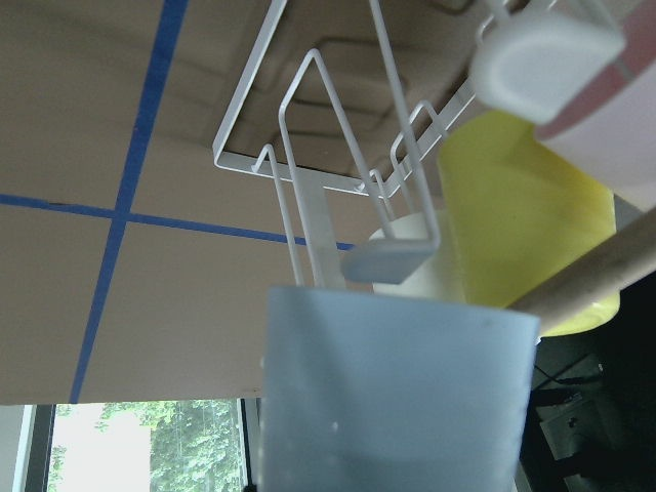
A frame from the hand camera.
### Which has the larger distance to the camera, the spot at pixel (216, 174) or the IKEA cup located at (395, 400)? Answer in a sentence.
The spot at pixel (216, 174) is further away.

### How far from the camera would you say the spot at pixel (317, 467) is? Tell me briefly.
Around 4.4 inches.

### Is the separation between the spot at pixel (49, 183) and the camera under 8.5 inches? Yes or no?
no

